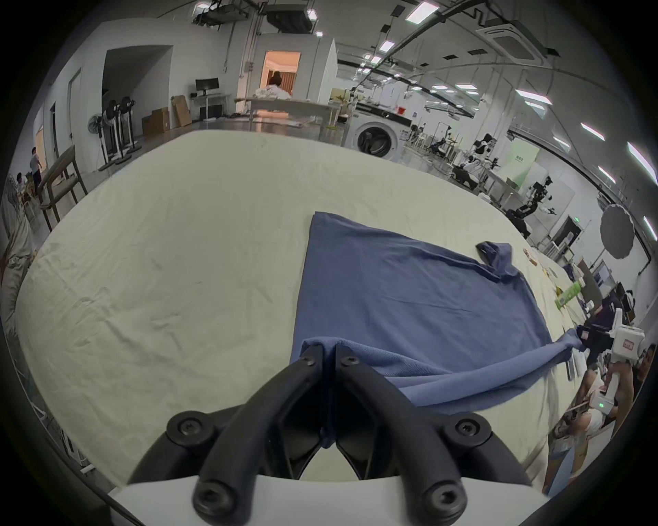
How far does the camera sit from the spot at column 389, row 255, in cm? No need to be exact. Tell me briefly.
Around 32cm.
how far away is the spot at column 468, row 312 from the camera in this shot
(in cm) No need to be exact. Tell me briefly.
Looks like 28cm.
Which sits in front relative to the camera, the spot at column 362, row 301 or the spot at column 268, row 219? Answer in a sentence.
The spot at column 362, row 301 is closer to the camera.
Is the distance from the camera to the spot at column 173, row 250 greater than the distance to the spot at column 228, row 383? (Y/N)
Y
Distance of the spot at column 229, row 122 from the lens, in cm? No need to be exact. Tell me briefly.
Maybe 361cm.
